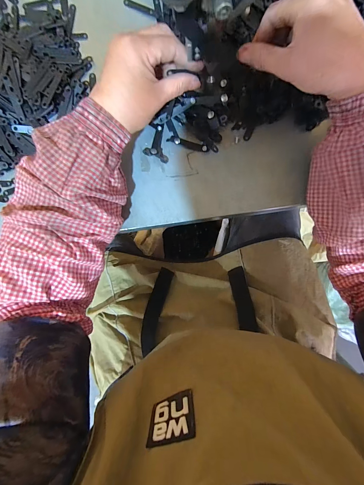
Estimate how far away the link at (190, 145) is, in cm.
30.1
